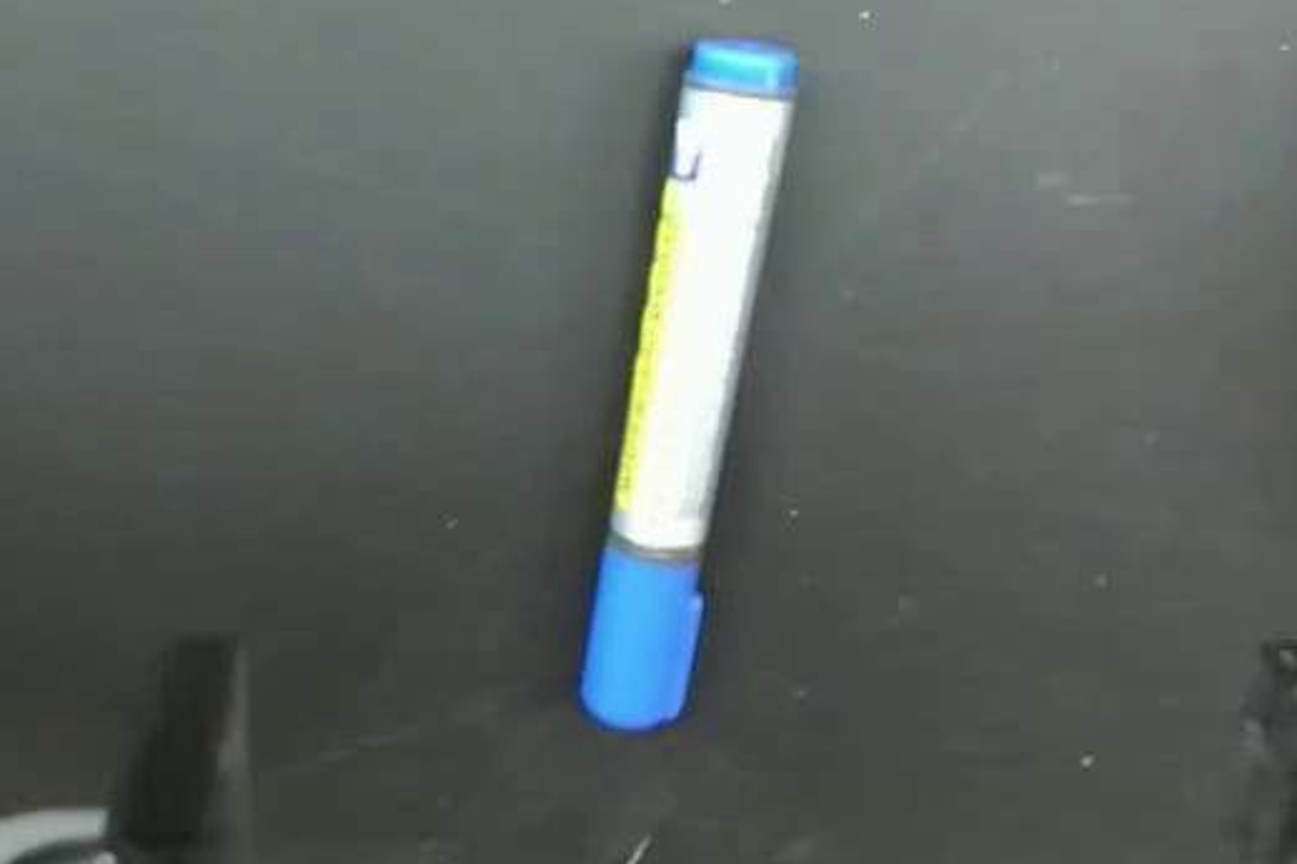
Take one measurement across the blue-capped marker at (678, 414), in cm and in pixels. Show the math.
Actual span ≈ 12.9 cm
Opposite edges: (622, 729), (746, 44)
Span in pixels = √((746 - 622)² + (729 - 44)²) = 696 px
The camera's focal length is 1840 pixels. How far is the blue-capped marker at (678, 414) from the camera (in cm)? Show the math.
Distance = focal length · actual span / span in pixels = 1840 · 12.9 / 696 = 34.1 cm
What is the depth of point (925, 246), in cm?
33.1
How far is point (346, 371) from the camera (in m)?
0.344
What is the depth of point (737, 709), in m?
0.367
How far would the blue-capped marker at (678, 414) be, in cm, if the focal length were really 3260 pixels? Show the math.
Distance = focal length · actual span / span in pixels = 3260 · 12.9 / 696 = 60.4 cm
